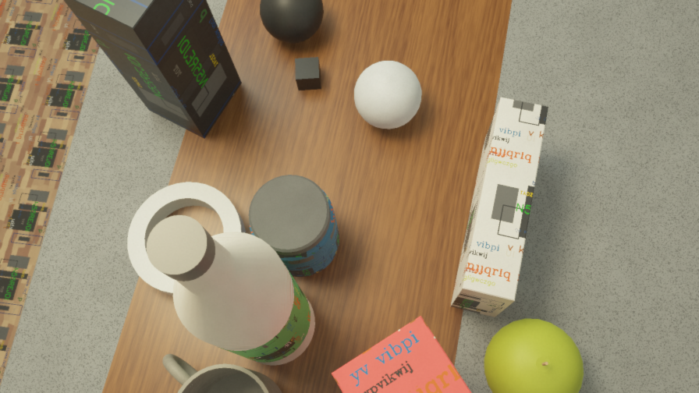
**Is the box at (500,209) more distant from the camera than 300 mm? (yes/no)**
Yes.

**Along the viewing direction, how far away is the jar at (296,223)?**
It's about 529 mm away.

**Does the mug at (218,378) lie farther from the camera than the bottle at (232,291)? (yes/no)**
Yes.

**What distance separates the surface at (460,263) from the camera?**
Close to 590 mm.

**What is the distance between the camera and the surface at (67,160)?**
662 mm or so.

